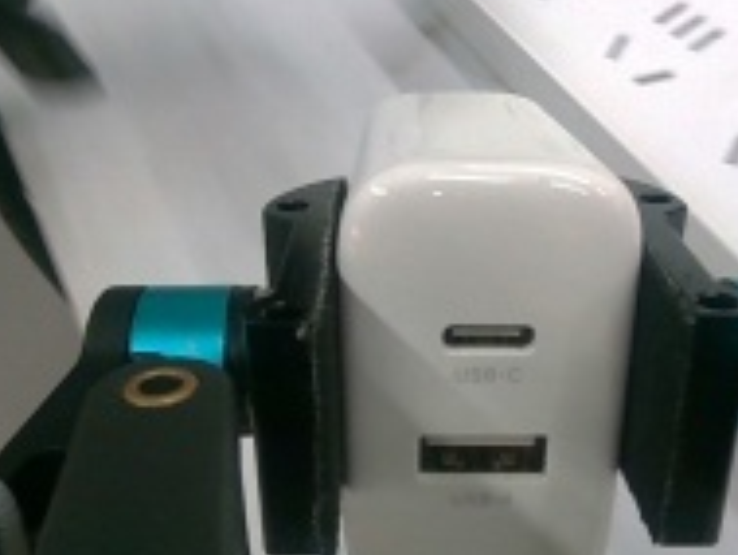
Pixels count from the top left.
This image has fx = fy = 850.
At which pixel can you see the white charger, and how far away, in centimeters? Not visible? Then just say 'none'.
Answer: x=482, y=345, 9.5 cm
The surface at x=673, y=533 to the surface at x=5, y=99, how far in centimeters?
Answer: 33.1 cm
